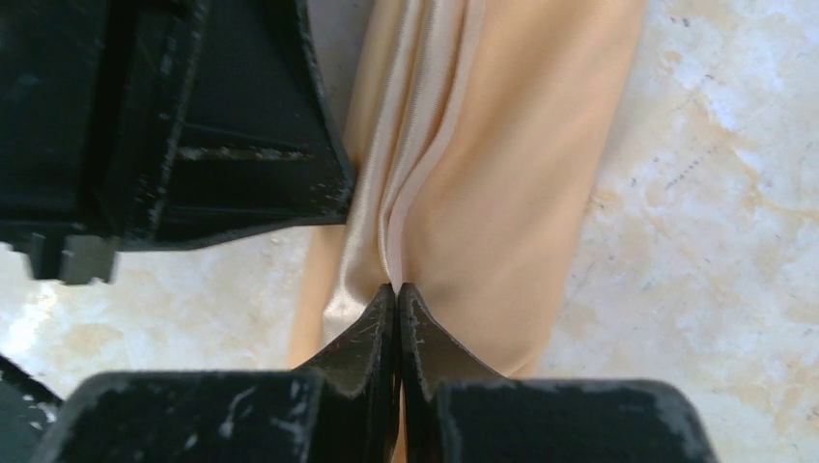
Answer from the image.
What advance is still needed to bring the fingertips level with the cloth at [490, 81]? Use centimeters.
5.7
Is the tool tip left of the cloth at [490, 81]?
yes
